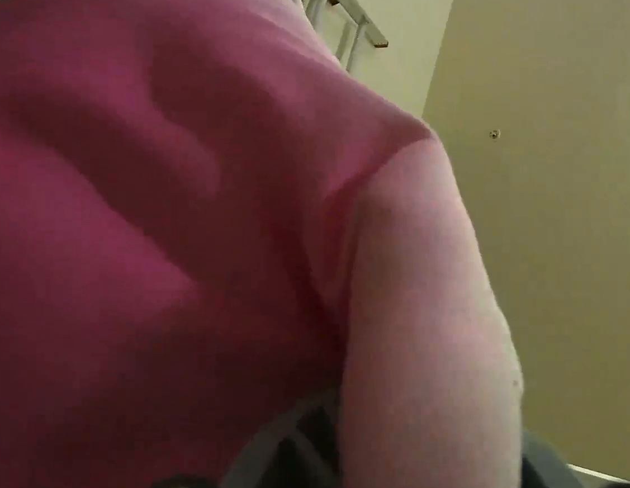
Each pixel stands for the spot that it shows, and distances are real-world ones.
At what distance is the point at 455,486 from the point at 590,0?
9.527 ft

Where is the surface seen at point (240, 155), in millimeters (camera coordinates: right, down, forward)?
(-18, -21, 130)

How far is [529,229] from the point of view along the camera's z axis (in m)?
2.30

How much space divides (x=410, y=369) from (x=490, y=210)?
2.52 metres

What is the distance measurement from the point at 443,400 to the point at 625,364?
84.96 inches

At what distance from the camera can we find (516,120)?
250.1 cm

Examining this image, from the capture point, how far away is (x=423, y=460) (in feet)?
0.25

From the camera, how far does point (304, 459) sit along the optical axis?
0.09 metres

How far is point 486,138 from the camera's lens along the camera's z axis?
2.59 m

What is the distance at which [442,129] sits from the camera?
279.5cm

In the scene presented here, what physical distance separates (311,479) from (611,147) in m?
2.44

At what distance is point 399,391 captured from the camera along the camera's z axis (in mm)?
84

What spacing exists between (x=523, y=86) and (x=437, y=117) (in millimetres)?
490

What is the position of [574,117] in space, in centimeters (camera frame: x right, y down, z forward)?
(115.7, -58.4, 229.1)

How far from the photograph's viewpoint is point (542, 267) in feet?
7.27

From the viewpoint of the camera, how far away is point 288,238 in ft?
0.40

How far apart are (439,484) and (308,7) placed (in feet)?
7.88

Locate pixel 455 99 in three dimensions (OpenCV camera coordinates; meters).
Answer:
(0.725, -0.778, 2.795)
